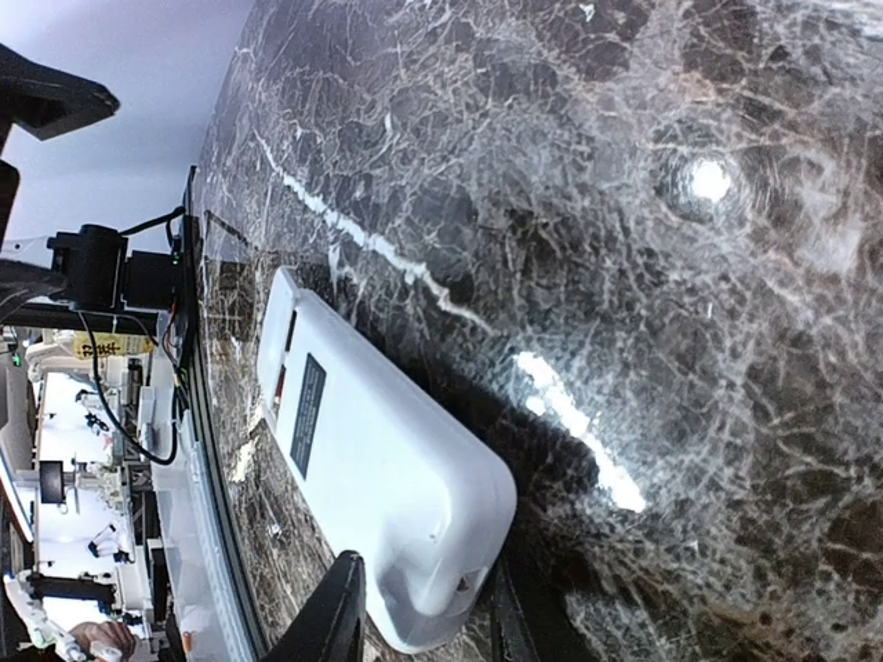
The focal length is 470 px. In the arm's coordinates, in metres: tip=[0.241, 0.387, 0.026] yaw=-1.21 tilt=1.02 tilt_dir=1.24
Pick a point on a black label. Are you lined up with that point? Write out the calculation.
Black label: at (313, 375)
Spot straight below the gripper: (430, 571)
Offset right in the picture ≈ -0.050 m
Offset up in the picture ≈ 0.045 m
Picture right, in the arm's axes = (cos(yaw), sin(yaw)) = (cos(-1.21), sin(-1.21)) = (0.353, -0.936)
Picture up, in the arm's axes = (-sin(yaw), cos(yaw)) = (0.936, 0.353)
Move = offset right * picture right + offset up * picture up = -0.050 * (0.353, -0.936) + 0.045 * (0.936, 0.353) = (0.024, 0.063) m
Target = tip + move = (0.241, 0.387) + (0.024, 0.063) = (0.265, 0.450) m
Distance to move = sqrt(0.024^2 + 0.063^2) = 0.067 m
Lined up (within 0.02 m)? 0.067 >= 0.02, so no
